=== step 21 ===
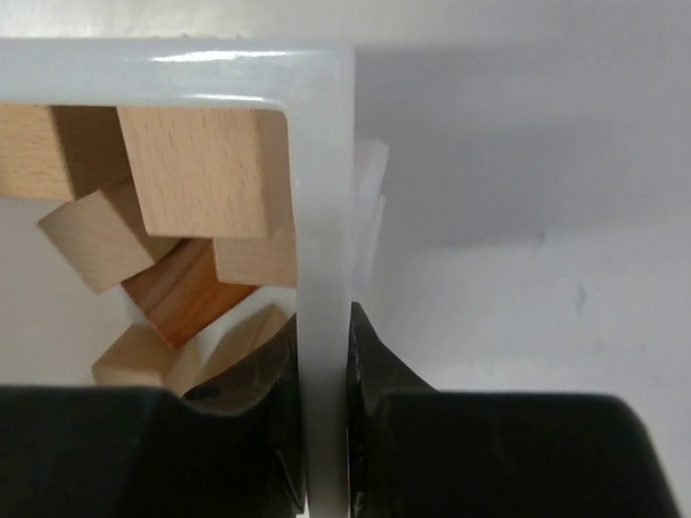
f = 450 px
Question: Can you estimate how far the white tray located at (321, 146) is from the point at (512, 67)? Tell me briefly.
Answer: It comes to 11.8 centimetres.

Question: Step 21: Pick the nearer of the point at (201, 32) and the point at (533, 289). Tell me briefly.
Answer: The point at (201, 32) is nearer.

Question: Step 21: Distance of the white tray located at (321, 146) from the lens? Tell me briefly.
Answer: 8.2 centimetres, roughly.

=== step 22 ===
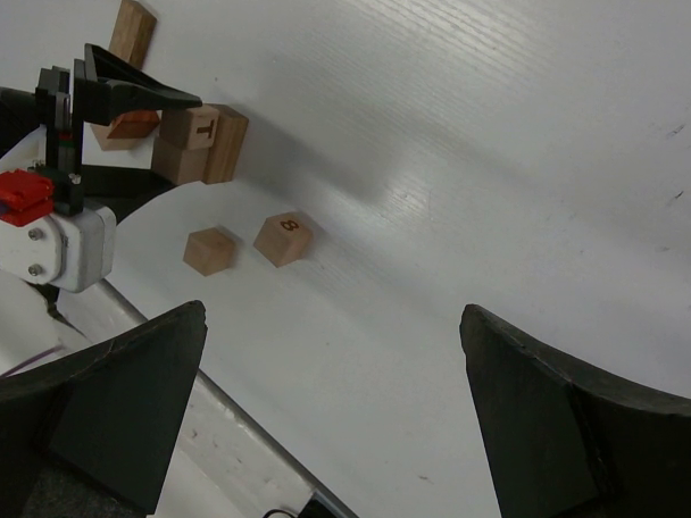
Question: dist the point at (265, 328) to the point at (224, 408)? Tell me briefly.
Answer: roughly 11.7 centimetres

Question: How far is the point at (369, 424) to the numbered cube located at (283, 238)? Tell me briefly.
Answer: Roughly 17.9 centimetres.

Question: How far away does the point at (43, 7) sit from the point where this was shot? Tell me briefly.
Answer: Looks like 46.4 centimetres.

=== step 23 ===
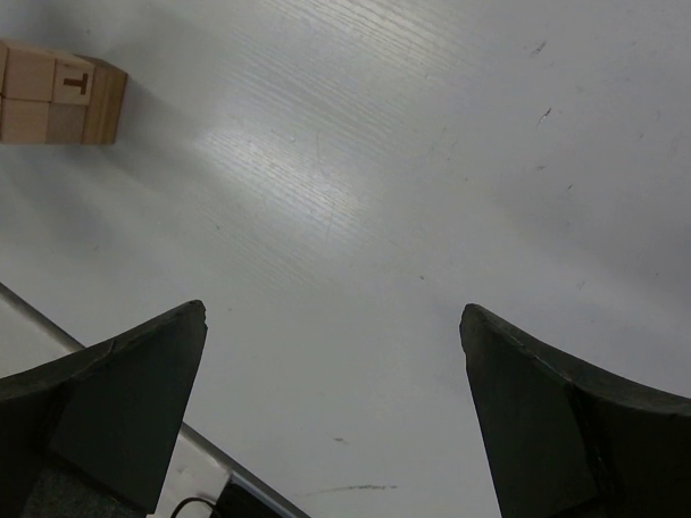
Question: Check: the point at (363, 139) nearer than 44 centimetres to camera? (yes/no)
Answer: yes

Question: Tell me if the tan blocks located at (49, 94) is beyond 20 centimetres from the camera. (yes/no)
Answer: yes

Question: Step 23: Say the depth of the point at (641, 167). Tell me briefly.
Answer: Estimated at 23.9 centimetres.

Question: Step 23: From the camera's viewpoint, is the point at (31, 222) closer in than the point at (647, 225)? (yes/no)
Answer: no

